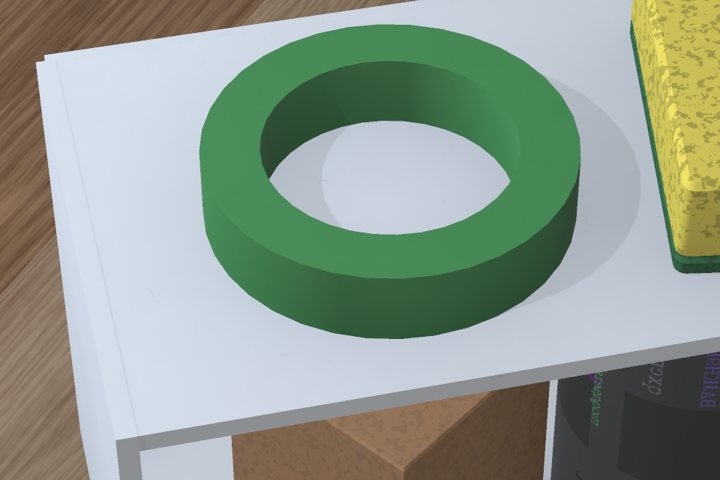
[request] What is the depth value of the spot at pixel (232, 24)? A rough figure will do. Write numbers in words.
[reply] Eighty-one inches
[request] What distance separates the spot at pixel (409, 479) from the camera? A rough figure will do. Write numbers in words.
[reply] Thirty-one inches
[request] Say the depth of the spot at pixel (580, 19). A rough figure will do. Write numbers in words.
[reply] Thirty-two inches
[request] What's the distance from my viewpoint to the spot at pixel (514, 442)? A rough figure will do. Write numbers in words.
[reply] Thirty-three inches
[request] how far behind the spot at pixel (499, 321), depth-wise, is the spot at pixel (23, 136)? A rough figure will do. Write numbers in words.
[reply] Forty-nine inches
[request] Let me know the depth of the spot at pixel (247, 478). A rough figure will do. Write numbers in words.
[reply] Thirty-three inches
